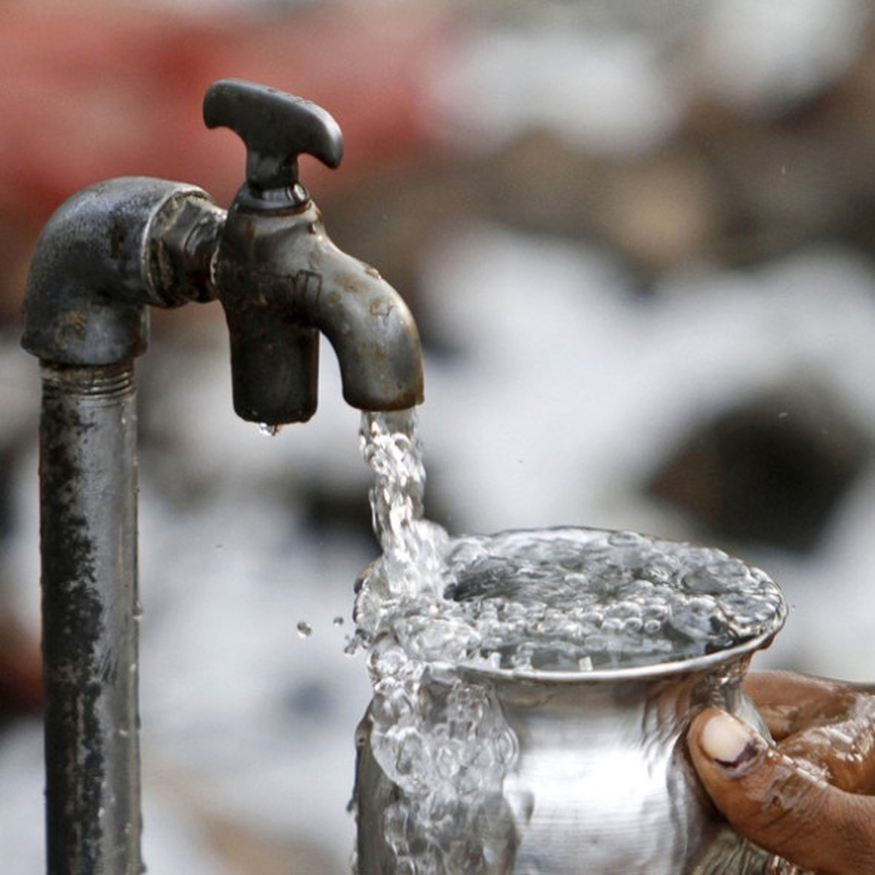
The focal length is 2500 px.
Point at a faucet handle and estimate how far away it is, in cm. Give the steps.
Location: (273, 132)
Endpoints: (209, 88), (332, 168)
Span in pixels = √((332 − 209)² + (168 − 88)²) = 147 px
True span ≈ 3.1 cm
Distance = focal length × true span / span in pixels = 2500 × 3.1 / 147 = 52.7 cm
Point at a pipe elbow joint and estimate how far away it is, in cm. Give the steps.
Location: (113, 269)
Endpoints: (33, 353), (192, 186)
Span in pixels = √((192 − 33)² + (353 − 186)²) = 231 px
True span ≈ 5.2 cm
Distance = focal length × true span / span in pixels = 2500 × 5.2 / 231 = 56.3 cm
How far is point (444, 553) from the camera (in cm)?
58.6
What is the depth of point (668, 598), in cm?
55.6
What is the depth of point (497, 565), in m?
0.581
